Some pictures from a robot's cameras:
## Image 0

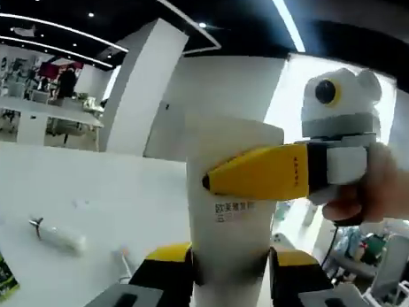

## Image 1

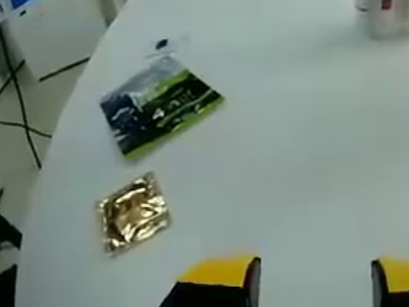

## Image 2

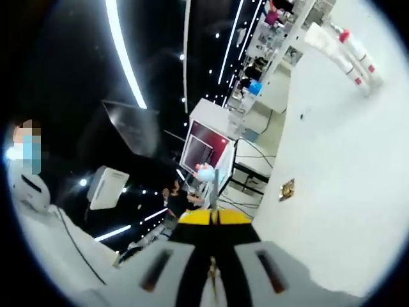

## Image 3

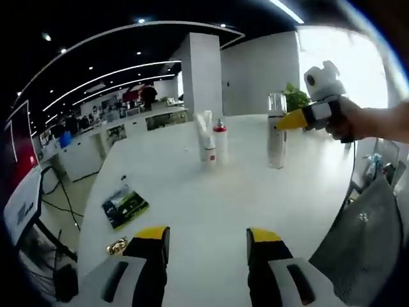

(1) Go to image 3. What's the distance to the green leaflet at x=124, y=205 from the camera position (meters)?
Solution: 0.31 m
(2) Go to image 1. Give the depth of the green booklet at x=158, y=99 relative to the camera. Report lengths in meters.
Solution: 0.36 m
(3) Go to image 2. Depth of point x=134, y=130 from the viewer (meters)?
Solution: 0.65 m
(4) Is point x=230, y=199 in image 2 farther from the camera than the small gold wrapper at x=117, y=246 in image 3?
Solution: yes
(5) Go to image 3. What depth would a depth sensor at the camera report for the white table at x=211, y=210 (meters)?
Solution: 0.30 m
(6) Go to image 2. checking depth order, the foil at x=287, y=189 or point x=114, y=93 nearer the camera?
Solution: the foil at x=287, y=189
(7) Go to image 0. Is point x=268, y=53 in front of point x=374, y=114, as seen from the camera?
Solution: no
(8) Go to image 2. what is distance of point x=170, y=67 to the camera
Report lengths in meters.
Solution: 2.68 m
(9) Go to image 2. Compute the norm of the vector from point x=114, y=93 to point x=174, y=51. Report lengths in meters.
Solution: 1.70 m
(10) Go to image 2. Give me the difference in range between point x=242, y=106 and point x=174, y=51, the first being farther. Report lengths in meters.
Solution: 1.25 m
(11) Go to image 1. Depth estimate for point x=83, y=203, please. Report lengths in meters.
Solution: 0.29 m
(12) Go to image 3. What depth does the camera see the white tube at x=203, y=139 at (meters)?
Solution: 0.40 m
